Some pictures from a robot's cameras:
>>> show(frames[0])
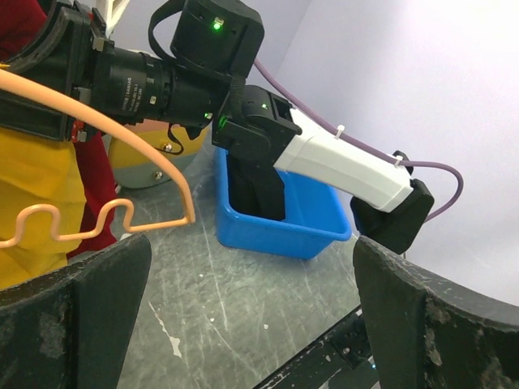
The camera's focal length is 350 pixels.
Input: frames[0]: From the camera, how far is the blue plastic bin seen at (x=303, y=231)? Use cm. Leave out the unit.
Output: 72.9
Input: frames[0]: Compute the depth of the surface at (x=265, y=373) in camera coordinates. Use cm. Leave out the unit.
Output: 60.4
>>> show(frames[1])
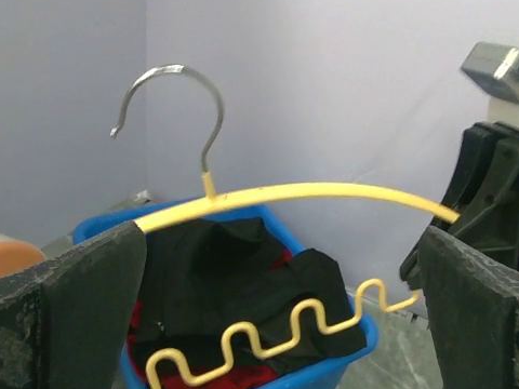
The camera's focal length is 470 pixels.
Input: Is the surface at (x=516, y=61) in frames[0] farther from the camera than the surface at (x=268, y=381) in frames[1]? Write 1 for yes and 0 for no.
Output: 1
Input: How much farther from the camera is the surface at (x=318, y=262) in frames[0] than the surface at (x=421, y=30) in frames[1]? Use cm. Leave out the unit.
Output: 20.7
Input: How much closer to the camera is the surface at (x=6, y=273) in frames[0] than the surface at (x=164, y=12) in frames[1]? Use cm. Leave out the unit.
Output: 53.7
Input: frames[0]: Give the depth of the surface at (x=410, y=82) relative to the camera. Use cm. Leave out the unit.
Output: 86.5
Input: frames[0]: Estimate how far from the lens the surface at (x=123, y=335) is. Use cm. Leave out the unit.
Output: 12.0
